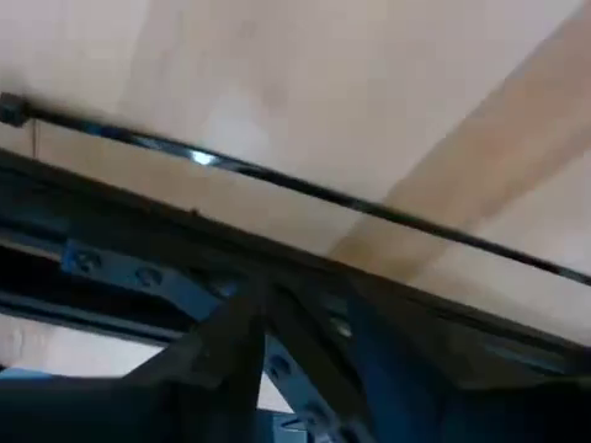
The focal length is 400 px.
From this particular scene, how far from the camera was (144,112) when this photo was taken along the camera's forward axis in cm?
12.4

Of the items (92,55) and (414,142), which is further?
(414,142)

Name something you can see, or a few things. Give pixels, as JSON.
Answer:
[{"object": "ziptie", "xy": [305, 190]}]

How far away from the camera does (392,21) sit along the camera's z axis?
0.367 ft

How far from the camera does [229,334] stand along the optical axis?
0.233 feet

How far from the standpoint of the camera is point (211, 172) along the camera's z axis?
14.3cm

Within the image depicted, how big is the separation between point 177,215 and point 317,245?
2.49 inches

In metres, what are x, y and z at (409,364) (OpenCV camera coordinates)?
(0.020, 0.025, 0.070)

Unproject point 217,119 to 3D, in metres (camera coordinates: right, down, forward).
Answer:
(-0.026, -0.033, 0.129)

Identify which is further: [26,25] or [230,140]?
[230,140]

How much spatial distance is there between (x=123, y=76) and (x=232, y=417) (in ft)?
0.328

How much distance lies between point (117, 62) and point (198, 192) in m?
0.053

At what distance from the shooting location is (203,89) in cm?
12.1

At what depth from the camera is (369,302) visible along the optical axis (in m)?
0.089

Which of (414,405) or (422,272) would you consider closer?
(414,405)

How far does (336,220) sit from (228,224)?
0.149ft

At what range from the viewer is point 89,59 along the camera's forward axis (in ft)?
0.363

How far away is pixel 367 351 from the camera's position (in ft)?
0.296
